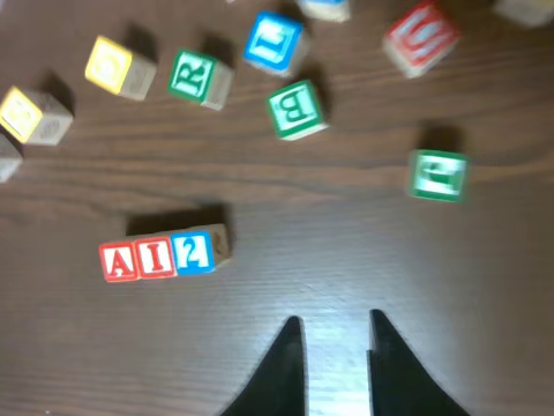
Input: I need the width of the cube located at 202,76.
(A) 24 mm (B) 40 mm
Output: (B) 40 mm
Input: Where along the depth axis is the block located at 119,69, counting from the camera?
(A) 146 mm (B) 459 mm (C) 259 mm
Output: (C) 259 mm
